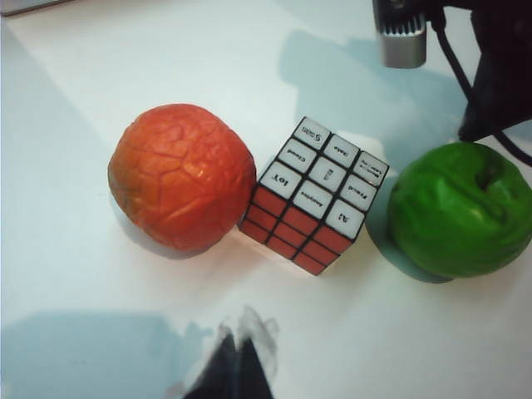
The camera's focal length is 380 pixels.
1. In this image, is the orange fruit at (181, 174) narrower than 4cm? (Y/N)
N
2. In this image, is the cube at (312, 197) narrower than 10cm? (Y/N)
Y
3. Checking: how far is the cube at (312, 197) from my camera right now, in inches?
roughly 7.5in
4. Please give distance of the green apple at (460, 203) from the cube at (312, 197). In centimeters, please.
roughly 7.5cm
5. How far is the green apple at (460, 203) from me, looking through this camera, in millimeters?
roughly 193mm
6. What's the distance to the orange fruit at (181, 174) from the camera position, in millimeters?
roughly 168mm
